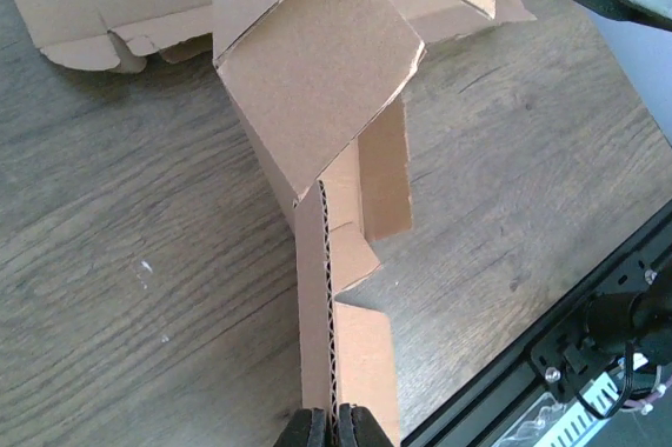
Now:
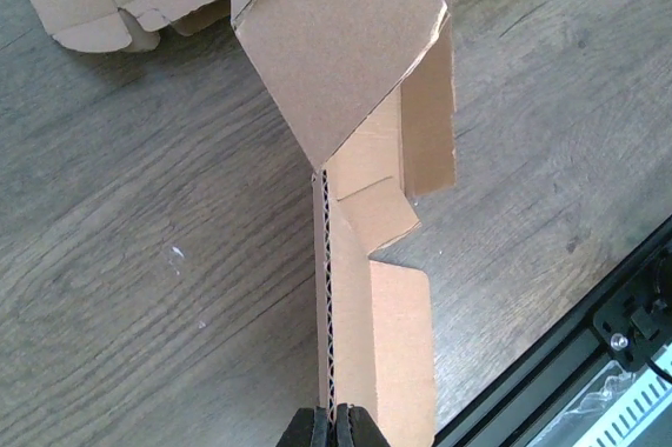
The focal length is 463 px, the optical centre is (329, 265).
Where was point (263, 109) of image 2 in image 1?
[239, 138]
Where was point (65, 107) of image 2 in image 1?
[45, 118]
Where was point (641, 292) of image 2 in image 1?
[573, 330]
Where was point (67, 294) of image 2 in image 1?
[30, 301]
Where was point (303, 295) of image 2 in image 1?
[265, 316]
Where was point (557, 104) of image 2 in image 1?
[506, 156]
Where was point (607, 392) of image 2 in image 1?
[541, 421]
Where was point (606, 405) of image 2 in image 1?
[540, 433]
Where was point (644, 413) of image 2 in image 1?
[572, 442]
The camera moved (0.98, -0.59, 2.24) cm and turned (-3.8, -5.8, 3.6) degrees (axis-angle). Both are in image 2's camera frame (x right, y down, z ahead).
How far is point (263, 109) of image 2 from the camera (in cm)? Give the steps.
Same point in image 1: (239, 138)
Lens distortion: small
With the camera's turn undone = (239, 138) rotated by (3.8, 5.8, -3.6) degrees = (277, 111)
Disparity in x = 277 - 263 = 14 px
Pixels from centre = 277 - 329 = -52 px
Depth = (focal length · move right - pixels from centre · move ahead) / disparity = (463 · 0.98 - (-52) · 2.24) / 14 = (453.74 - (-116.48)) / 14 = 570.22 / 14 = 40.7 cm
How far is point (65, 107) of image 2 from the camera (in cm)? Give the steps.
Same point in image 1: (45, 118)
Lens distortion: small
With the camera's turn undone = (45, 118) rotated by (3.8, 5.8, -3.6) degrees = (92, 109)
Disparity in x = 92 - 65 = 27 px
Pixels from centre = 92 - 329 = -237 px
Depth = (focal length · move right - pixels from centre · move ahead) / disparity = (463 · 0.98 - (-237) · 2.24) / 27 = (453.74 - (-530.88)) / 27 = 984.62 / 27 = 36.5 cm
